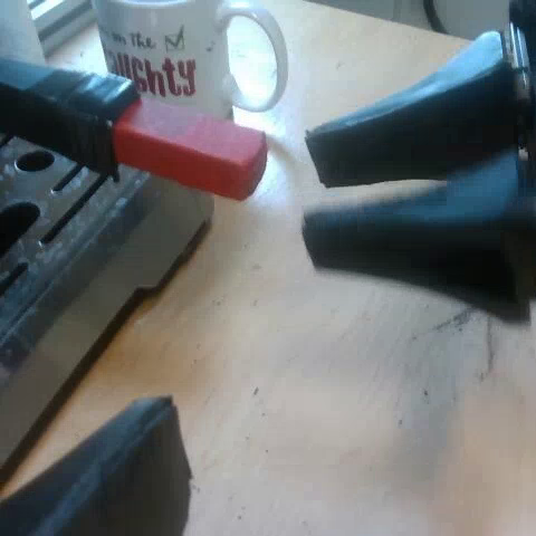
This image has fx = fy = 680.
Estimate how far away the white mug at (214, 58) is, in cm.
42.5
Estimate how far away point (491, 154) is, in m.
0.240
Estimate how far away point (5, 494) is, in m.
0.290
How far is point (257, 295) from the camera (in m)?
0.377
